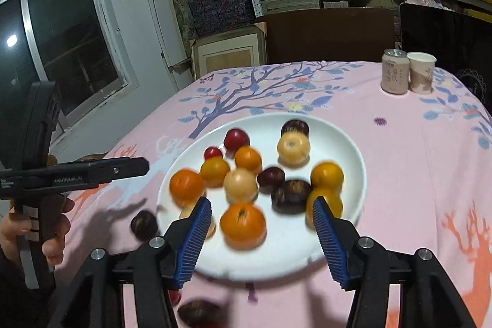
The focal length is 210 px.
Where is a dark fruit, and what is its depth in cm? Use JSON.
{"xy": [289, 197], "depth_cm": 21.7}
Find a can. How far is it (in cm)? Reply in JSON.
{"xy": [395, 64], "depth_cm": 35.6}
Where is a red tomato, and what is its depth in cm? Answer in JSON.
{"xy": [212, 152], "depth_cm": 30.1}
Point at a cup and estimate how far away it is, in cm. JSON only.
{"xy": [422, 64], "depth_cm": 33.3}
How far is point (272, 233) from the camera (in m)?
0.212
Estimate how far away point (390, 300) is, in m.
0.125
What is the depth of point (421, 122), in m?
0.303
